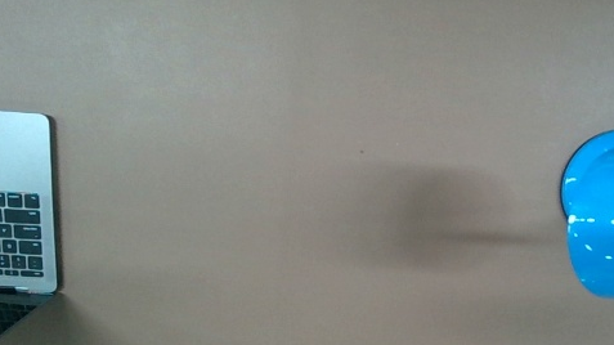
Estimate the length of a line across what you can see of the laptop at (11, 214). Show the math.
Real size ~ 23.8 cm
Edges: (11, 112), (11, 326)
Size in the image = 326 - 112 = 214 px
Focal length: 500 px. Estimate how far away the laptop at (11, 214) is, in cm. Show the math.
Distance = focal length * real size / size in the image = 500 * 23.8 / 214 = 55.6 cm
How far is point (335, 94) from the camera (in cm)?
57.1
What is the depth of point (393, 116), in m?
0.58
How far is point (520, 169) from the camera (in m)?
0.59
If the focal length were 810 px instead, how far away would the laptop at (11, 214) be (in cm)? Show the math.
Distance = focal length * real size / size in the image = 810 * 23.8 / 214 = 90.1 cm
